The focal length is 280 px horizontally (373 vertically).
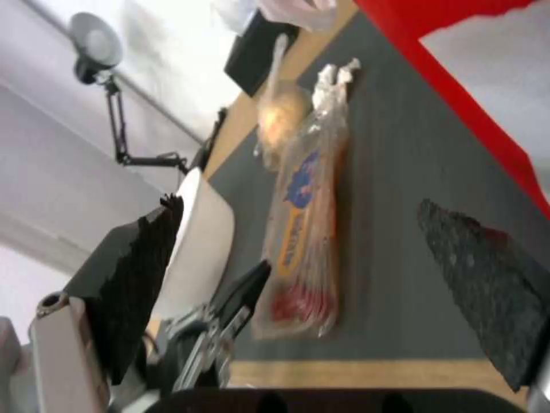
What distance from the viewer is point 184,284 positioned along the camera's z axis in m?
0.442

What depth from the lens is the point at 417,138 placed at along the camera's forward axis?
256mm

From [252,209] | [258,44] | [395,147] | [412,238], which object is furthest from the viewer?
[258,44]

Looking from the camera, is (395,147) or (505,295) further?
(395,147)

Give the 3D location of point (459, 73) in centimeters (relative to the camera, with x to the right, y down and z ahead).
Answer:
(6.4, -3.4, 9.6)

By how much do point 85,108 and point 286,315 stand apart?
1.240 meters

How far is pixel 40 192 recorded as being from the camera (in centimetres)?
104.0

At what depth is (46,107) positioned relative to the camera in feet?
3.789

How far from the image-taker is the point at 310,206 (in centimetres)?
28.1

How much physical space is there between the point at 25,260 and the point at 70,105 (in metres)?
0.482

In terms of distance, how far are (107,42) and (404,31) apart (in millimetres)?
910

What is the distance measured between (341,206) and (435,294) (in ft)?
0.417

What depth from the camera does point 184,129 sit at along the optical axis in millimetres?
1157

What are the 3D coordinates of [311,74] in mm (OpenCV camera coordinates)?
(65, -178, 503)

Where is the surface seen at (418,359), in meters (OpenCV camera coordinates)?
(0.096, 0.078, 0.186)

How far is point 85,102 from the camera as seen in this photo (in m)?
1.113

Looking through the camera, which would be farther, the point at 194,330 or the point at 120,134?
the point at 120,134

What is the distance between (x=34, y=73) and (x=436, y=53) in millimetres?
1408

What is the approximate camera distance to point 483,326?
0.277 feet

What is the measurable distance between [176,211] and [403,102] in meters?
0.257

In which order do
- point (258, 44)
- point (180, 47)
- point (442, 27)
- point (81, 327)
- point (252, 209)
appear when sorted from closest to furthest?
point (81, 327), point (442, 27), point (252, 209), point (258, 44), point (180, 47)

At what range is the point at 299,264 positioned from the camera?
0.257 m
